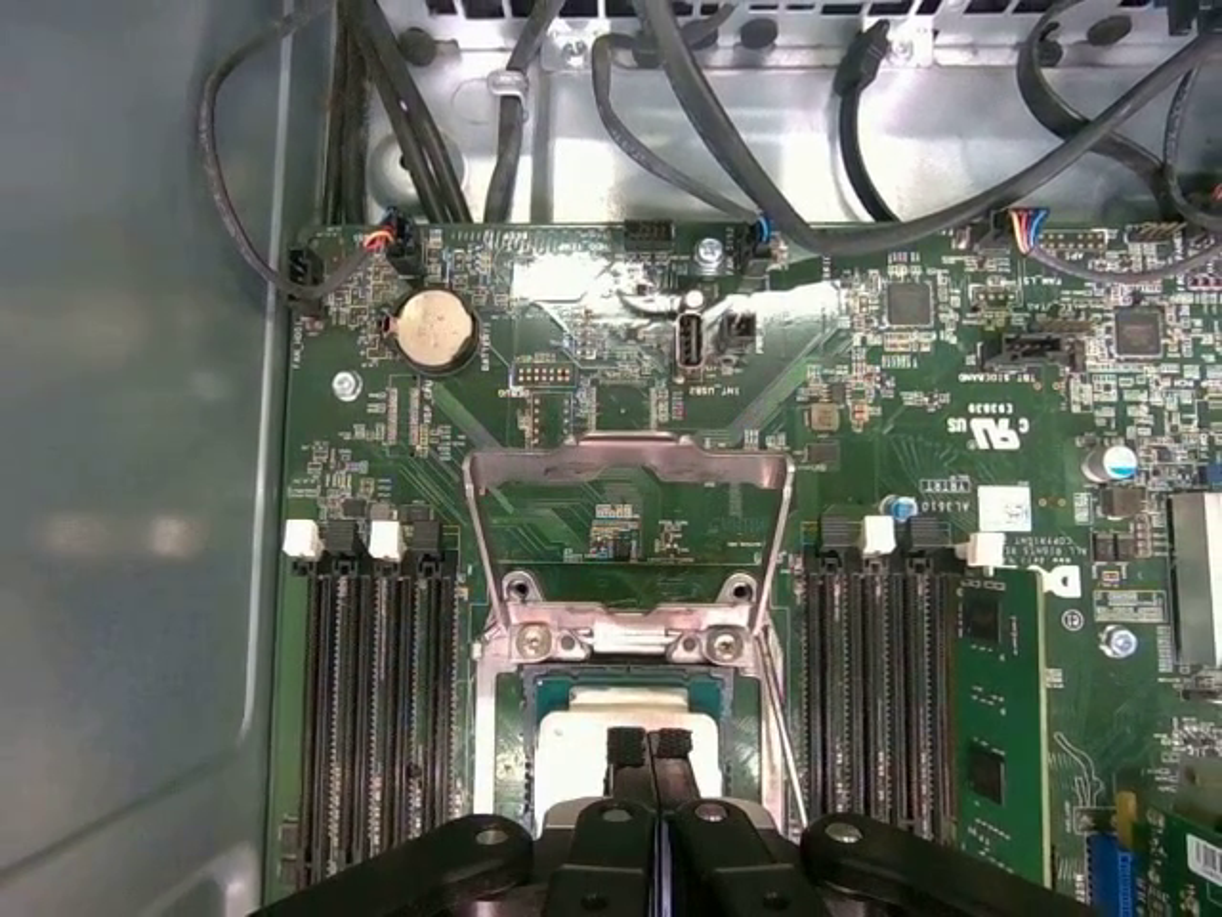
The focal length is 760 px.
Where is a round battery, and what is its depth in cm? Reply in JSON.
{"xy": [434, 331], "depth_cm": 19.2}
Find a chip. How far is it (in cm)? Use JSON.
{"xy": [573, 725], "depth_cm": 18.0}
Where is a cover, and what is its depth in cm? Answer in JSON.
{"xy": [632, 463], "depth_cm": 19.1}
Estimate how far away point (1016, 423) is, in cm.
19.1
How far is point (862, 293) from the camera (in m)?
0.196
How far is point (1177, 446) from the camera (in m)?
0.189
